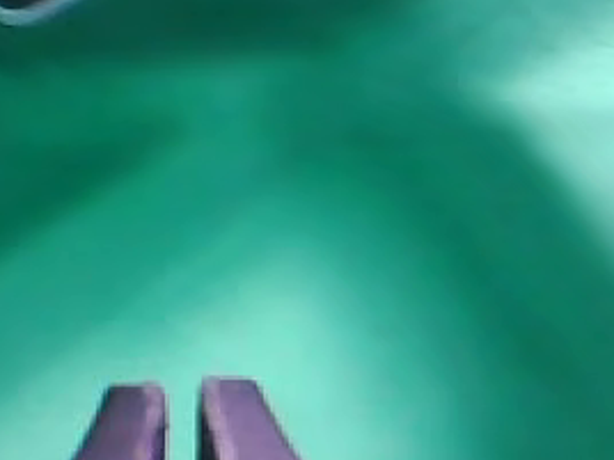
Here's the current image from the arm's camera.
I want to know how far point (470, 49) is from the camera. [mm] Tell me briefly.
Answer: The camera's distance to point (470, 49) comes out to 515 mm.
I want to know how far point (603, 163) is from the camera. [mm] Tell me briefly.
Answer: The camera's distance to point (603, 163) comes out to 498 mm.
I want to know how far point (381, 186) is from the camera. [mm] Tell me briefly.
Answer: The camera's distance to point (381, 186) comes out to 489 mm.
